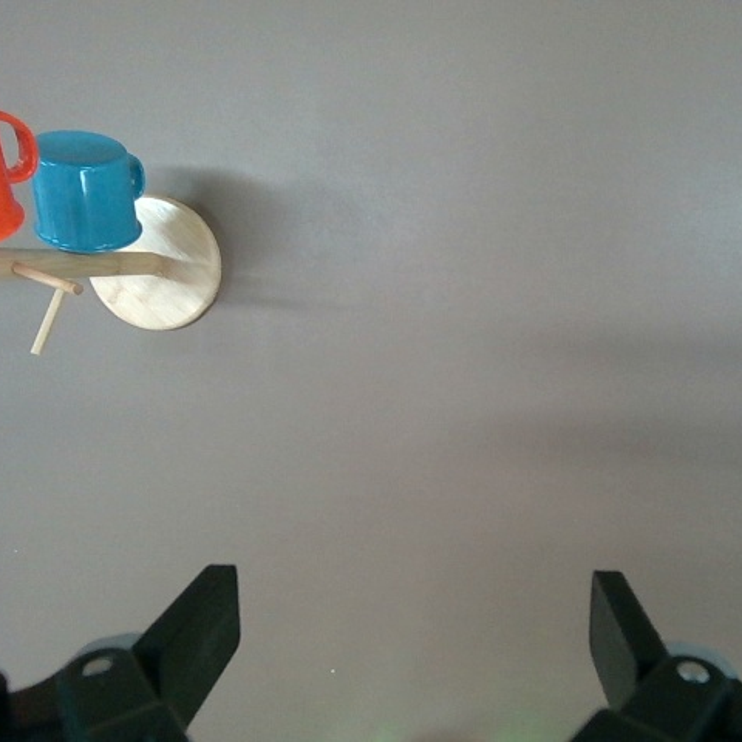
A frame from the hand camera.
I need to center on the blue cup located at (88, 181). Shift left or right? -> Left.
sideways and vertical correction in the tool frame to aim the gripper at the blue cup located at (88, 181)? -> Left by 25.6 cm; up by 18.1 cm.
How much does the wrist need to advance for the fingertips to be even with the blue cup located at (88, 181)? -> 28.5 cm.
